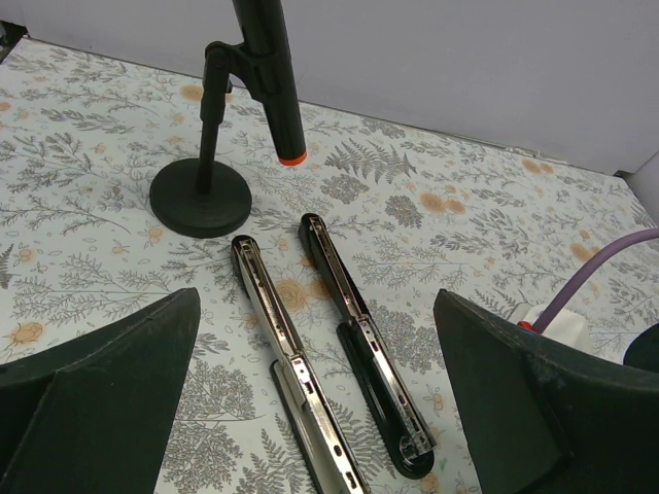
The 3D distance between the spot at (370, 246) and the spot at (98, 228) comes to 0.308 metres.
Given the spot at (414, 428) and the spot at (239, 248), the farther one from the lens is the spot at (239, 248).
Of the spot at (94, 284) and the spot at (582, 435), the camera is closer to the spot at (582, 435).
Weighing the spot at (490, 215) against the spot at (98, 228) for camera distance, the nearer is the spot at (98, 228).
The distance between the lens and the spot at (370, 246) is 0.511 metres.
